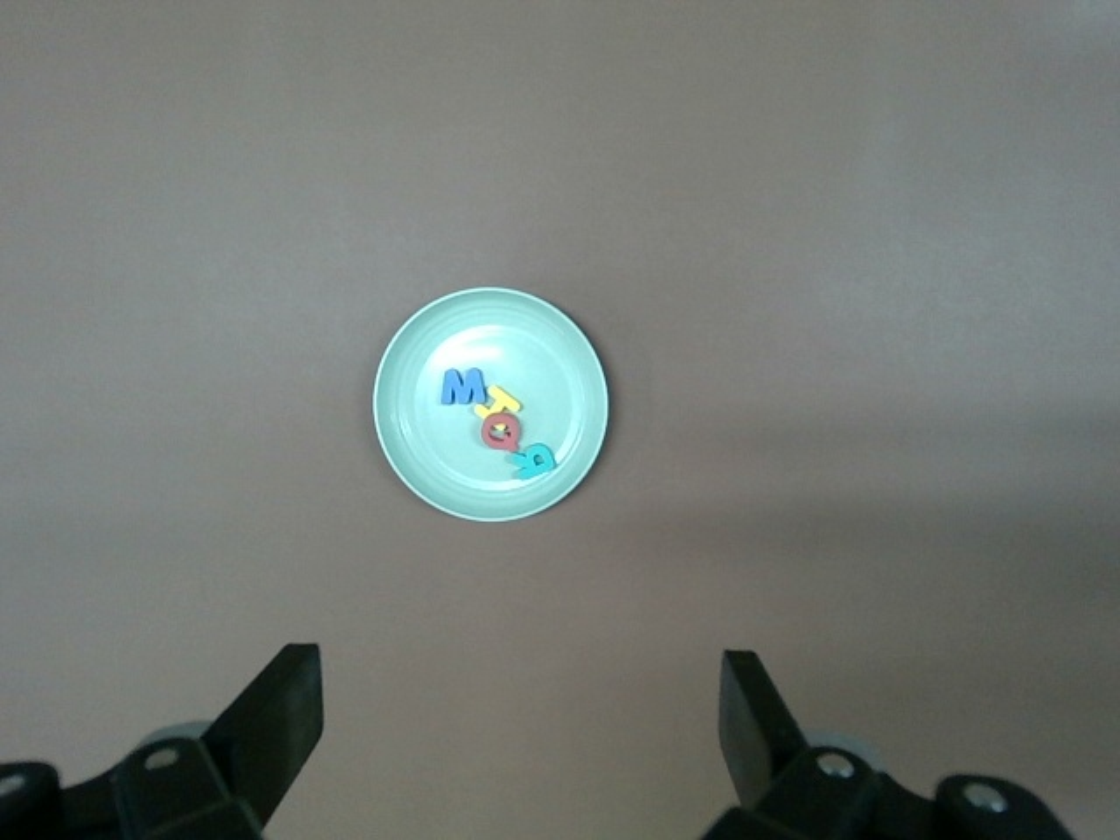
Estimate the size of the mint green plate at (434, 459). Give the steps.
Physical span ≈ 20.2 cm
Opposite edges: (373, 404), (609, 404)
Span in pixels = 609 − 373 = 236 px
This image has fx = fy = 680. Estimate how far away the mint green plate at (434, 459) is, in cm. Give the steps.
Depth = focal length × physical span / span in pixels = 680 × 20.2 / 236 = 58.2 cm
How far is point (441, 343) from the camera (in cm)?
59.0
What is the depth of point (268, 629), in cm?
62.9
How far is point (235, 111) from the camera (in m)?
0.577
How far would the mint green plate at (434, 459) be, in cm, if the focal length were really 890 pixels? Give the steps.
Depth = focal length × physical span / span in pixels = 890 × 20.2 / 236 = 76.2 cm
